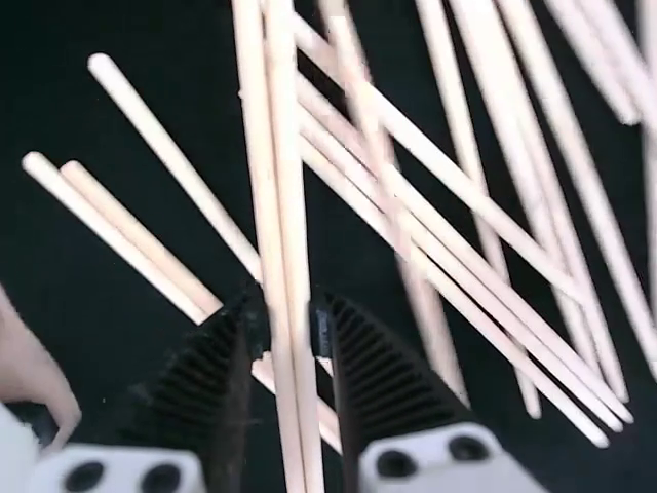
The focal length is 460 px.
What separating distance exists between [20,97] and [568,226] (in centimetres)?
16.9

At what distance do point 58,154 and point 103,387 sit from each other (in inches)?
3.40

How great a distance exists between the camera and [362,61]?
5.07 inches

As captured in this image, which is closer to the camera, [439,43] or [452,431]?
[452,431]

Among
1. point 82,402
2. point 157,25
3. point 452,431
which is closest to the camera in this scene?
point 452,431

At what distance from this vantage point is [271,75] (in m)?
0.116

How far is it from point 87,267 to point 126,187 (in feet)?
0.103

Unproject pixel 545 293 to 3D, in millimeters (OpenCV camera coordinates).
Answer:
(79, 18, 165)

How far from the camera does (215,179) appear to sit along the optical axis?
0.141 metres

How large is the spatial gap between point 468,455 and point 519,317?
0.104 m

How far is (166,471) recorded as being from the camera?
2.89 inches

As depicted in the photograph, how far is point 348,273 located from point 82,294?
8.8 cm

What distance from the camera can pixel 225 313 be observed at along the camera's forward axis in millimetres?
116

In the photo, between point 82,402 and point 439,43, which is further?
point 82,402

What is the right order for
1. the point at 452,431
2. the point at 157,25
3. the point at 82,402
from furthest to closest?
the point at 82,402 > the point at 157,25 > the point at 452,431

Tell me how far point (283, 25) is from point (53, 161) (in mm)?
77

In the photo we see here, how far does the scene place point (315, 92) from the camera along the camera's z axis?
132 millimetres

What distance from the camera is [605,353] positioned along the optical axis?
0.179 metres

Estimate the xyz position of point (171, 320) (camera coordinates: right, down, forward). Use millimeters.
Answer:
(-52, 28, 162)

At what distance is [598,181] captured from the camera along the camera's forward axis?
14.9 centimetres

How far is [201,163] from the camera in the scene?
0.138m

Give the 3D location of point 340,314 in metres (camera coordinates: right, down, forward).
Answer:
(0.005, 0.019, 0.121)
